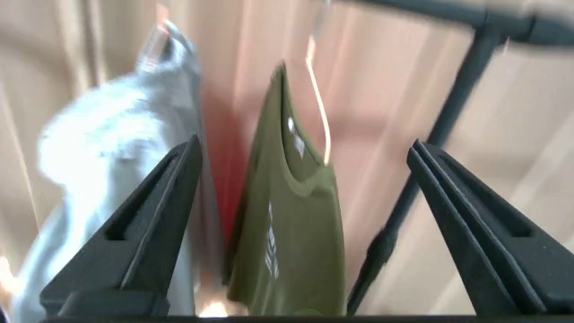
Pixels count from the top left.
Prompt: Tell me the depth offset from pixel (521, 57) to pixel (517, 198). Answer in cm. Leave out the unit.
Response: 18.1

Prompt: Need depth of pixel (334, 127) from the camera. Answer in cm. Leave out the unit.
Response: 55.2

Prompt: Say whether pixel (310, 70) is located less than 70 centimetres from the camera that shot this. Write 1 for yes and 0 for no.
Response: 1

